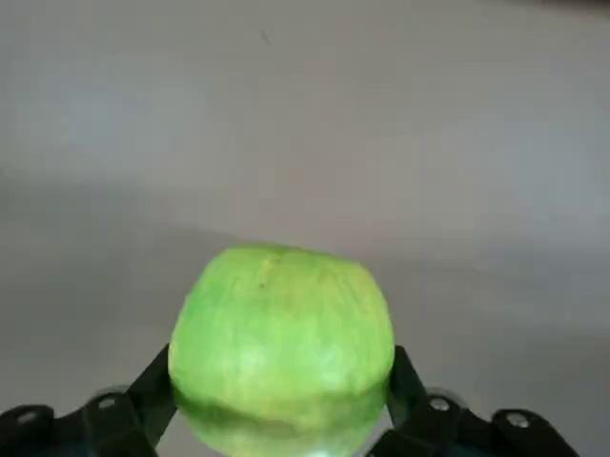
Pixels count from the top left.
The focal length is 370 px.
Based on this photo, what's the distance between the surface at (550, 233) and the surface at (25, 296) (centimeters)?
40
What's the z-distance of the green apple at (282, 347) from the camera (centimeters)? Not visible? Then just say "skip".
11
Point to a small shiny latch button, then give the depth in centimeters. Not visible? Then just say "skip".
skip
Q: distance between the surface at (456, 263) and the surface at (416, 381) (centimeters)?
18
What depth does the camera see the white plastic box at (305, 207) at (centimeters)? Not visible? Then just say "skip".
skip
